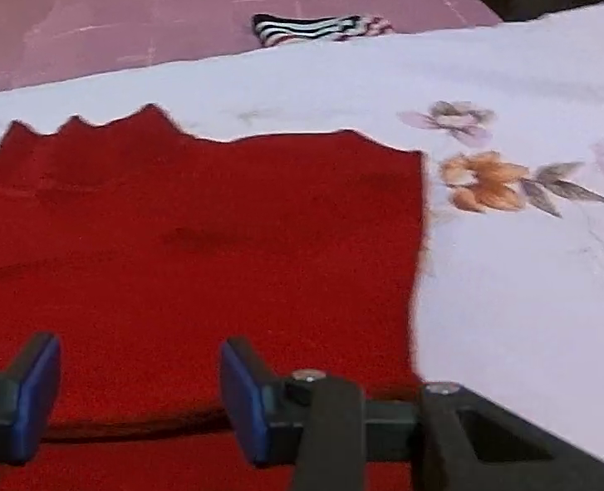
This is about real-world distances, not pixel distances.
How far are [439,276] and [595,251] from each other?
90mm

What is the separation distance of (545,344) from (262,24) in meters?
0.993

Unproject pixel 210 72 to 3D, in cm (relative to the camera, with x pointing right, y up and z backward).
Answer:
(-7.1, 13.8, -47.9)

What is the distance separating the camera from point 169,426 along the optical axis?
9.05 inches

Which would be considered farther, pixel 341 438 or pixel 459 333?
pixel 459 333

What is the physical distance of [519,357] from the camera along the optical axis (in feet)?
0.849

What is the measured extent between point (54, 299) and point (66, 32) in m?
1.095

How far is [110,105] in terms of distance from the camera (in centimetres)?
44.3

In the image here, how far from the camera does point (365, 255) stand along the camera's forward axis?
0.300m

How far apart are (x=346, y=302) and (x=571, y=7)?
2.824m

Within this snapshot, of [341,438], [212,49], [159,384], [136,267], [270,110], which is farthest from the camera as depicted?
[212,49]

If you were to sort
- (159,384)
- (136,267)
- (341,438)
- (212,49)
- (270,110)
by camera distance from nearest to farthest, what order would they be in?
(341,438), (159,384), (136,267), (270,110), (212,49)

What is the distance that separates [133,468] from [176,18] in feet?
3.715

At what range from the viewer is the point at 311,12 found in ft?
3.854

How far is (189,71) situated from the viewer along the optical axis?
48.2cm

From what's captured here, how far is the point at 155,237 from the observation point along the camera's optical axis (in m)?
0.316

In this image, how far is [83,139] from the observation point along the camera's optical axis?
386 millimetres

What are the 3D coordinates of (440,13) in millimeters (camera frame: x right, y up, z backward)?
(292, 444, -1147)

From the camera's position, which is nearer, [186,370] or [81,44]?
[186,370]

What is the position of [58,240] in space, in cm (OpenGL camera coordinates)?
(-13.2, 0.2, -31.8)

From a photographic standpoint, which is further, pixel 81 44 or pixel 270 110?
pixel 81 44

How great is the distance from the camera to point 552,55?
1.518 ft

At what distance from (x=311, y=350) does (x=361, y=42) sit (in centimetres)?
32.5
